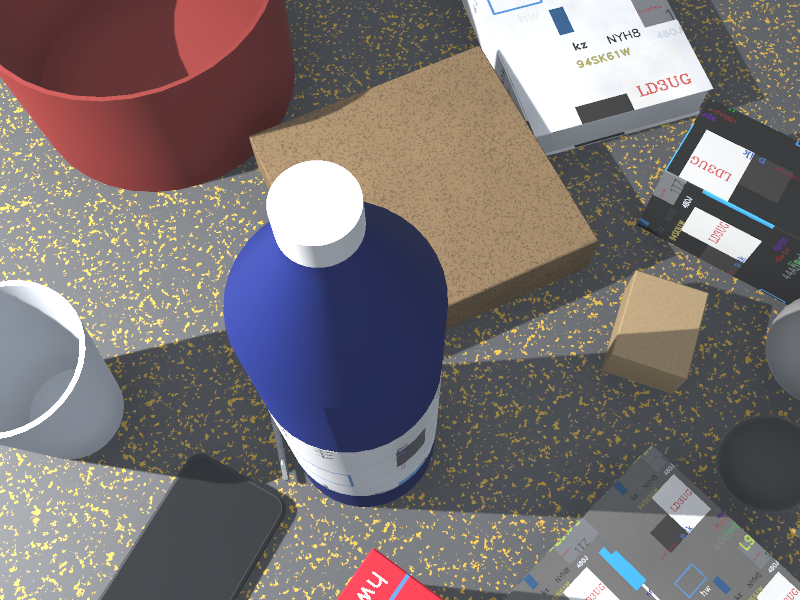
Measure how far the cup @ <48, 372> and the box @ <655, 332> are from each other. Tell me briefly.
Around 386 mm.
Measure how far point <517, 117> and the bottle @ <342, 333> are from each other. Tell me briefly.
Around 337 mm.
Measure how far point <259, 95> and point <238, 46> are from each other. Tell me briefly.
Around 60 mm.
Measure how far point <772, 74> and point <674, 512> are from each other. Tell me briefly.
Around 349 mm.
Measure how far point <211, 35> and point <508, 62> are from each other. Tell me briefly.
Around 229 mm.
